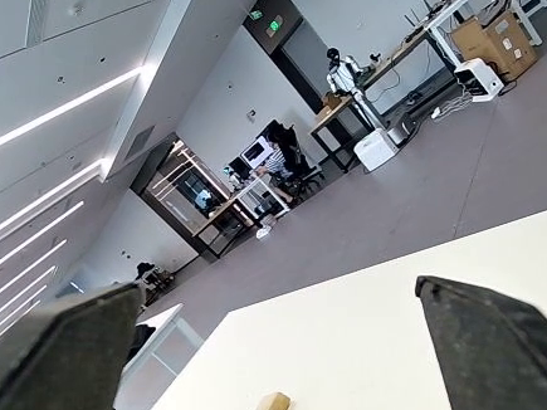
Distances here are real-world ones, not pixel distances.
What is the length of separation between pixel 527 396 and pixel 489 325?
14mm

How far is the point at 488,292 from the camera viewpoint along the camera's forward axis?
73 millimetres

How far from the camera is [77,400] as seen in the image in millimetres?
66

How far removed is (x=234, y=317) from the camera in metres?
0.868

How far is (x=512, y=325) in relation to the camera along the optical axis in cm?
6.1

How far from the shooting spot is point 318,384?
423 mm

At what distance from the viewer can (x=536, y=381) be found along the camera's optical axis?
0.176 ft

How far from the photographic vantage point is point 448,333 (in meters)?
0.080

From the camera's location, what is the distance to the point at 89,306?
0.074 m

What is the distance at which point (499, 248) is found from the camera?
0.373 metres

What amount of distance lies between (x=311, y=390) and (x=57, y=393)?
413mm

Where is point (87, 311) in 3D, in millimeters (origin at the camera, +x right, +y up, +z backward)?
(-35, -20, -73)

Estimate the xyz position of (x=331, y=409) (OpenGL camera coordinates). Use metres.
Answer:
(0.060, -0.211, -0.370)

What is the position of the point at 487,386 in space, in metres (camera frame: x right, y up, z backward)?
(0.039, -0.033, -0.065)
